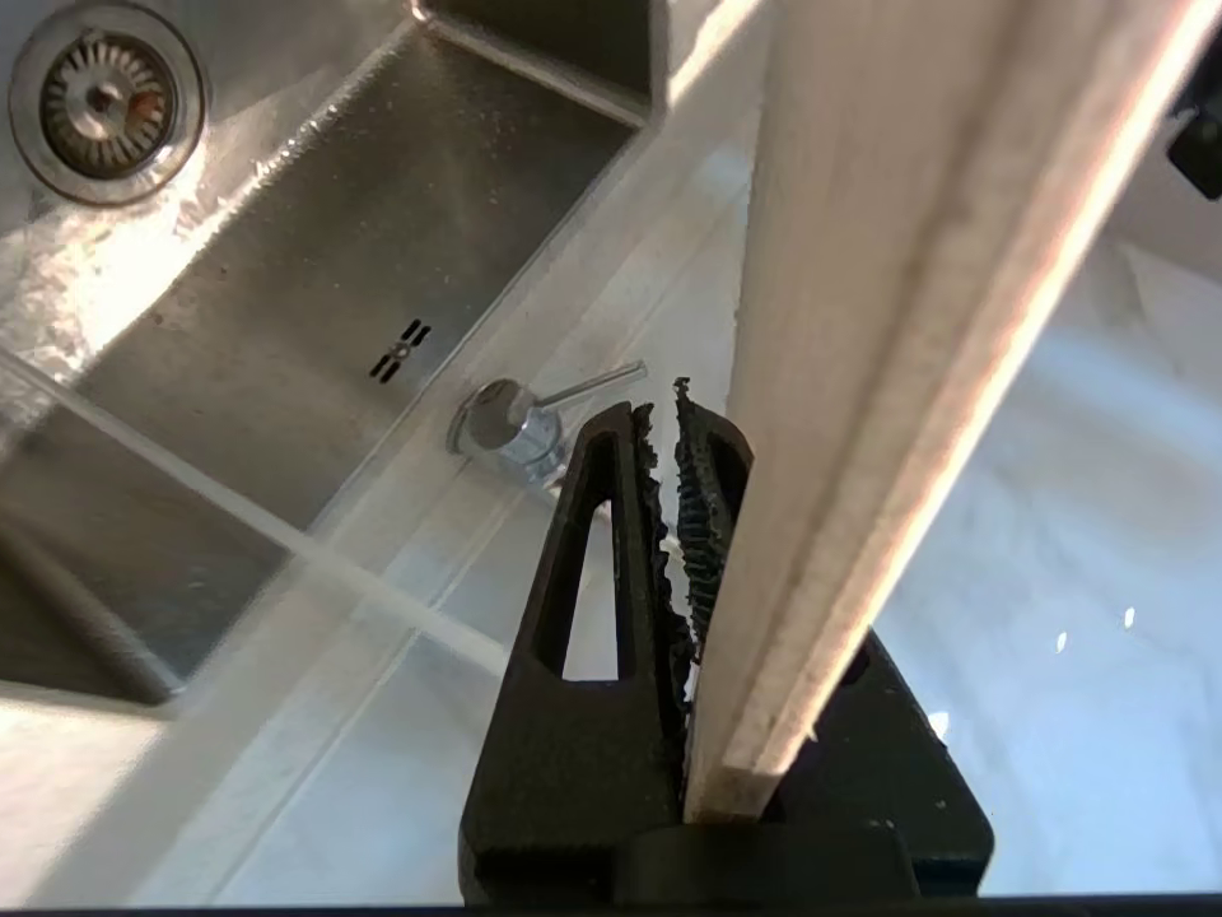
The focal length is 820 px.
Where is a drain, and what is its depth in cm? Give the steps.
Location: (106, 106)
Opposite edges: (9, 104), (203, 104)
Apparent size = 203 - 9 = 194 px
Actual size ≈ 10.8 cm
Depth = focal length * actual size / apparent size = 820 * 10.8 / 194 = 45.6 cm
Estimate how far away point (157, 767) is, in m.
0.459
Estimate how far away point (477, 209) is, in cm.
56.3
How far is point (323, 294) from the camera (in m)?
0.542
